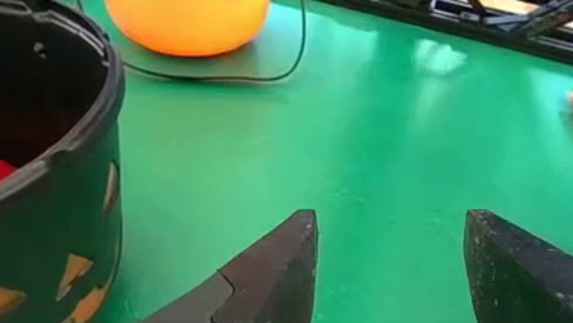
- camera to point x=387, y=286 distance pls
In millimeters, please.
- 301 mm
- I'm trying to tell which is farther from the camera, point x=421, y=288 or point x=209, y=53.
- point x=209, y=53
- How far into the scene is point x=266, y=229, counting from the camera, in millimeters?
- 327 mm
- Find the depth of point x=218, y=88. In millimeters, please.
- 440 mm
